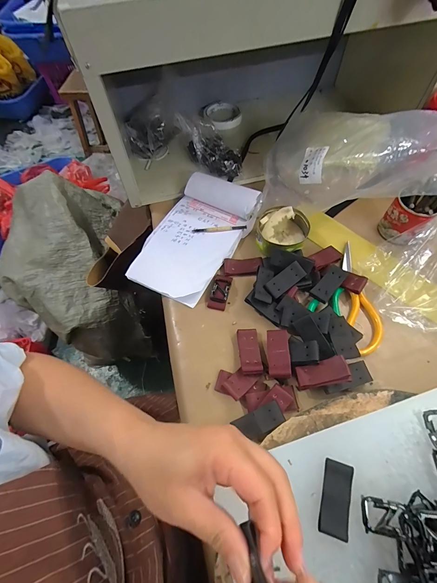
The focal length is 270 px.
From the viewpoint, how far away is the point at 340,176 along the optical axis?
483 mm

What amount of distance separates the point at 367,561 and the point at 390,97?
0.879 meters

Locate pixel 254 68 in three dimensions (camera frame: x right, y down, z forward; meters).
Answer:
(0.080, -0.490, 0.601)

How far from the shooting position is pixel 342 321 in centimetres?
36.9

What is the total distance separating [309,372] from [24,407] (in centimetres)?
30.7

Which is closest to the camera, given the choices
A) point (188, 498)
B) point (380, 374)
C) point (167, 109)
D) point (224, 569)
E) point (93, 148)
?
point (188, 498)

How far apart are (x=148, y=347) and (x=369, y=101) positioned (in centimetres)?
93.0

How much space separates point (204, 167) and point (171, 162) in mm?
76

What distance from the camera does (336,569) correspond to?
240 millimetres

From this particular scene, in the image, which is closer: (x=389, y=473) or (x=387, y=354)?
(x=389, y=473)

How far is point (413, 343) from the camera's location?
37.3 cm

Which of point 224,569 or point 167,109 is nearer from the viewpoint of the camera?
point 224,569

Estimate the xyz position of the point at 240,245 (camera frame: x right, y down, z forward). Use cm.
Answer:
(3.8, -7.9, 46.8)

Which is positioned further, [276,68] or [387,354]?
[276,68]

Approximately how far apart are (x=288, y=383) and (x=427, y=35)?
744 millimetres

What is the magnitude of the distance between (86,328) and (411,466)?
0.723 meters

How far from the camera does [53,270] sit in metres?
0.740

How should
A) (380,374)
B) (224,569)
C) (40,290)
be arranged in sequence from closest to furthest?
(224,569) → (380,374) → (40,290)

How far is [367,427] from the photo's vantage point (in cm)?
29.5

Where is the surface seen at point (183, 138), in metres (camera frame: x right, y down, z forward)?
(-0.074, -0.320, 0.573)

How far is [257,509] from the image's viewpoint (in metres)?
0.163

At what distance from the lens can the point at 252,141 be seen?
0.581m

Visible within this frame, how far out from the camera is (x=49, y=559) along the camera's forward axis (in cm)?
19.2
